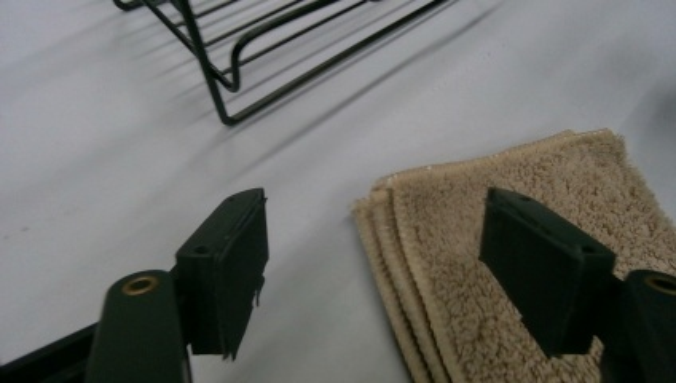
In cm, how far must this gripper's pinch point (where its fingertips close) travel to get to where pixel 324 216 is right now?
4.2

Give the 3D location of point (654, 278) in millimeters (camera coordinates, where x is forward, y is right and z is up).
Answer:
(64, 59, -16)

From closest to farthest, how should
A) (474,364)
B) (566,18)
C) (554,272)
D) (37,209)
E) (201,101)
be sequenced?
(554,272)
(474,364)
(37,209)
(201,101)
(566,18)

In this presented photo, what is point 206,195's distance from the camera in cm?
15.0

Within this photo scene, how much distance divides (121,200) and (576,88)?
25.0 cm

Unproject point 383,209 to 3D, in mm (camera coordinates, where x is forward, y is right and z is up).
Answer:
(139, 19, -8)

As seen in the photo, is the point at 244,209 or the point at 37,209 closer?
the point at 244,209

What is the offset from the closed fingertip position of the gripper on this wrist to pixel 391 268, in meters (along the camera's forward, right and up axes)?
(0.020, 0.010, -0.023)

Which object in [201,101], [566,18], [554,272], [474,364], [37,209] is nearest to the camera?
[554,272]

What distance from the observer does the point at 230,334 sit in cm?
7.3

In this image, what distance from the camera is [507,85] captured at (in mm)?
200

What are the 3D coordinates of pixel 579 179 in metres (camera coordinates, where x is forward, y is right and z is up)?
(0.154, 0.109, 0.005)

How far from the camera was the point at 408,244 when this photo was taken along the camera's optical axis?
0.132m

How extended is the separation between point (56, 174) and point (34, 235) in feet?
0.090

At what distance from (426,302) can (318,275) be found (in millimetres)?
43

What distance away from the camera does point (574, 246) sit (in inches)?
2.65

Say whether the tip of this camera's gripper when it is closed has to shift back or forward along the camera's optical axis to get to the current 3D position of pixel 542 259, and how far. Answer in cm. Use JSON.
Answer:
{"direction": "back", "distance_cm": 3.8}

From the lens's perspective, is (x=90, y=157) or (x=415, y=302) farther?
(x=90, y=157)

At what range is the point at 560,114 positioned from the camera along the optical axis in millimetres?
193

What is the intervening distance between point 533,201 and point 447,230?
50 mm

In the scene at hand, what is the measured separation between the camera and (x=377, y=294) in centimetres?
13.7

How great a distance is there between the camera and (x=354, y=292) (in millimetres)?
137

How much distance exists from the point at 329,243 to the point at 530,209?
81mm

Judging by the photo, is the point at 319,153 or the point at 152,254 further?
the point at 319,153

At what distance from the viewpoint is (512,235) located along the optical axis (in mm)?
84

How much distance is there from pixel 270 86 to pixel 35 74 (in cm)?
11.5

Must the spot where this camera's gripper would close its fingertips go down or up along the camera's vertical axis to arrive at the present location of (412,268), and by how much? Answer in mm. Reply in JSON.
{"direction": "down", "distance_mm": 22}
